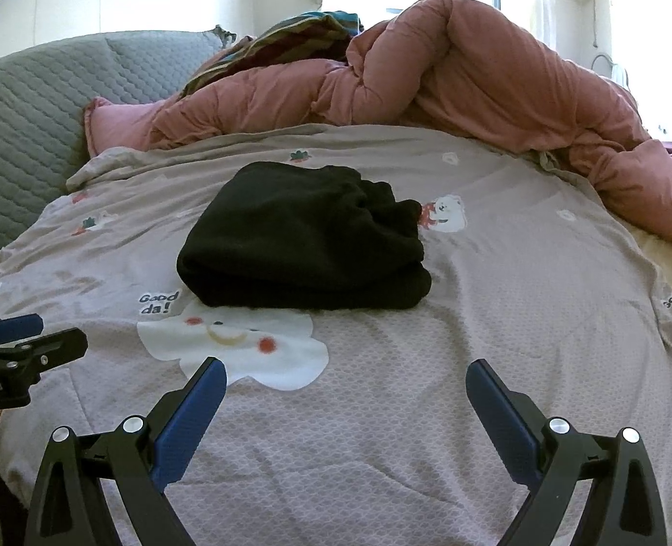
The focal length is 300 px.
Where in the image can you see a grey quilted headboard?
(32, 120)

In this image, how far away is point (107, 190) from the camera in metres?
0.53

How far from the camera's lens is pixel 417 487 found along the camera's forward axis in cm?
11.4

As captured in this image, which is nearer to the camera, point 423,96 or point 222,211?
point 222,211

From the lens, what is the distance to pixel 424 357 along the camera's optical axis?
0.18 m

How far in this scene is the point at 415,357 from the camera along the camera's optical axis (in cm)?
18.1

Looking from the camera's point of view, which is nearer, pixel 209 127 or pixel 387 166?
pixel 387 166

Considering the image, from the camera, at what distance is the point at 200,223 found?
235mm

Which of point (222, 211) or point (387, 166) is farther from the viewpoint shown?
point (387, 166)

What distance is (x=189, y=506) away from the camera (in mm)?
104

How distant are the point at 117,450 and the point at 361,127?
0.65m

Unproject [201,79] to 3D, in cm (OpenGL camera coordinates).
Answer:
(-36.6, 52.3, -62.0)

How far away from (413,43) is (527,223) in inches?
16.74

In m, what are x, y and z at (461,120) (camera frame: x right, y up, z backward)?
(0.273, 0.337, -0.554)

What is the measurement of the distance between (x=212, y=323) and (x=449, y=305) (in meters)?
0.18

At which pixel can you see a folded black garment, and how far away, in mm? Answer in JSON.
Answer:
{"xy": [305, 251], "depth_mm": 217}

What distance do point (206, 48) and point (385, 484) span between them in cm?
194.7

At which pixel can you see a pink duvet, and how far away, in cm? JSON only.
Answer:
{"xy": [494, 90], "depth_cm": 44.8}

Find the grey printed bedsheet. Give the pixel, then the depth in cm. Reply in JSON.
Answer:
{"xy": [494, 348], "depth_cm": 17.9}

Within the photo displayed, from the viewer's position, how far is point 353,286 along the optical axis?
21.4 centimetres

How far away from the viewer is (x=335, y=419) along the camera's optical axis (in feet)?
0.49
